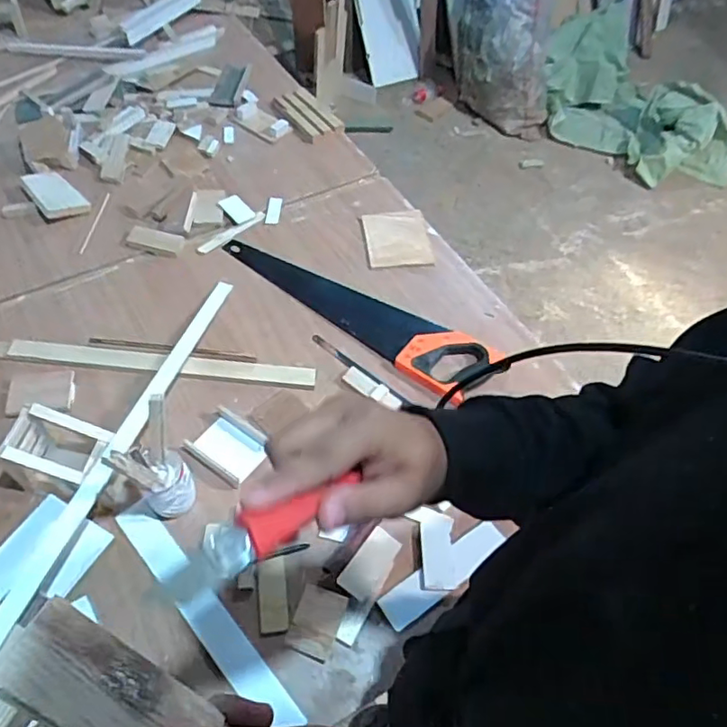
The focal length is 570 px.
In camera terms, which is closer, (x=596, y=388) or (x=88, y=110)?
(x=596, y=388)

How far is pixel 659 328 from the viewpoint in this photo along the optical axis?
1.984 metres

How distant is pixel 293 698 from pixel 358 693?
0.073 meters

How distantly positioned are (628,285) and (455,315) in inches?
54.64

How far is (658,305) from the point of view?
2077 millimetres

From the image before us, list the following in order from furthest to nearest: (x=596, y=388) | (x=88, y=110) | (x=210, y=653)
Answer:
(x=88, y=110) > (x=210, y=653) > (x=596, y=388)

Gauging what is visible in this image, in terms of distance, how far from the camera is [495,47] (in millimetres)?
2349

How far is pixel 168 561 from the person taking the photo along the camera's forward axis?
2.297 feet

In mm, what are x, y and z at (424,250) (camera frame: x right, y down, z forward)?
(109, -203, 1044)

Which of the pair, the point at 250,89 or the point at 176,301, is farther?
the point at 250,89

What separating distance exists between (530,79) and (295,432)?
8.473ft

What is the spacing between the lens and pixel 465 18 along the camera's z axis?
2391 millimetres

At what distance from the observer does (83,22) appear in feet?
4.883

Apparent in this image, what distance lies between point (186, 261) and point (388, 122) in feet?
5.906

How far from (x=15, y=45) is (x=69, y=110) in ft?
1.286

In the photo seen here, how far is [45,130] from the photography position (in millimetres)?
1136

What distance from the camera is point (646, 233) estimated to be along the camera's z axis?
229.9 centimetres

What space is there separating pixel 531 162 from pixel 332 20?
0.993 m

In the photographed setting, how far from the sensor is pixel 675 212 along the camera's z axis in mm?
2397

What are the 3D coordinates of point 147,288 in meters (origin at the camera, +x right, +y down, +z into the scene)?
(-0.372, -0.128, 0.966)

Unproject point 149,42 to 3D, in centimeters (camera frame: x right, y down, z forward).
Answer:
(-51.9, -77.8, 137.1)

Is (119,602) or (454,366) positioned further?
(454,366)

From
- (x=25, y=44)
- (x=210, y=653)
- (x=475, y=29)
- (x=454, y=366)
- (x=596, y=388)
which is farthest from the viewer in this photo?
(x=475, y=29)
